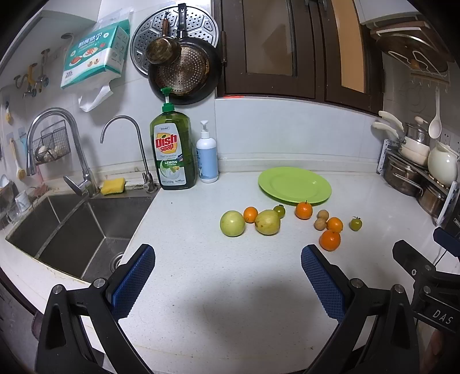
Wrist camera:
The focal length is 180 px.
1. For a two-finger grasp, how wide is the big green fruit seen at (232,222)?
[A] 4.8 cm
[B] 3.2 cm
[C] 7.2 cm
A
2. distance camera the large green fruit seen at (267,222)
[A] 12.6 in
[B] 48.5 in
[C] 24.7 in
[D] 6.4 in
A
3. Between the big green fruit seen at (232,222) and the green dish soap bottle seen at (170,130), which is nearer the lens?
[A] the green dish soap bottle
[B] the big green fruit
B
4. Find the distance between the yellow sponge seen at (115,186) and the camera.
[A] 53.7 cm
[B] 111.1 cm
A
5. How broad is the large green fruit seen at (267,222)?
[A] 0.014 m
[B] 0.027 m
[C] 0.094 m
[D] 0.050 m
D
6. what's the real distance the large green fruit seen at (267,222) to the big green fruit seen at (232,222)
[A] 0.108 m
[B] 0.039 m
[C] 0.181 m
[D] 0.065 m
D
